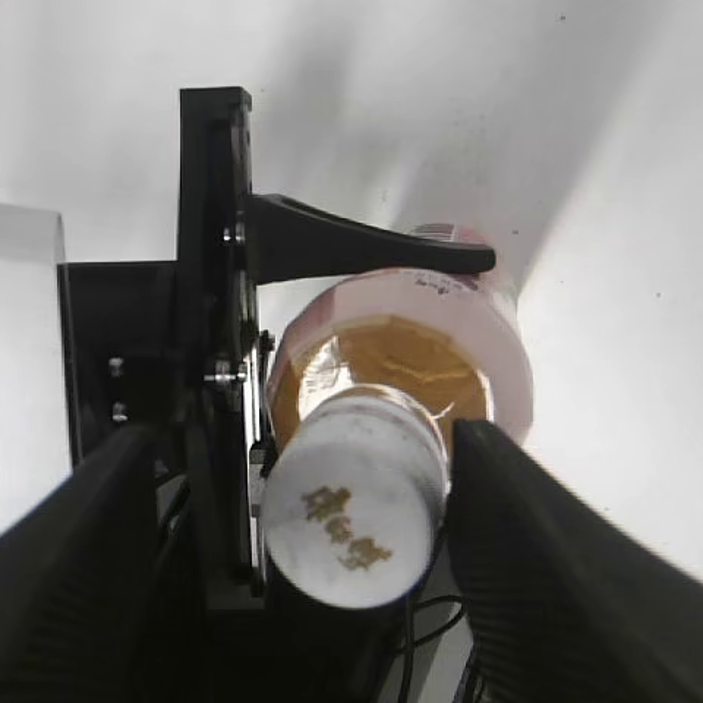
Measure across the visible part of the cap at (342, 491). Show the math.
Real size ≈ 2.8 cm
Endpoints: (272, 472), (443, 519)
Apparent size = √((443 − 272)² + (519 − 472)²) = 177 px
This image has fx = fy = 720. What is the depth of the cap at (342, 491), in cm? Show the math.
Depth = focal length × real size ÷ apparent size = 720 × 2.8 ÷ 177 = 11.4 cm
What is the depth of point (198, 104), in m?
0.204
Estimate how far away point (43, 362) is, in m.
0.136
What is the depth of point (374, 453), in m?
0.114
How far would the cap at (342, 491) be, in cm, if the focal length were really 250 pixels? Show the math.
Depth = focal length × real size ÷ apparent size = 250 × 2.8 ÷ 177 = 4.0 cm
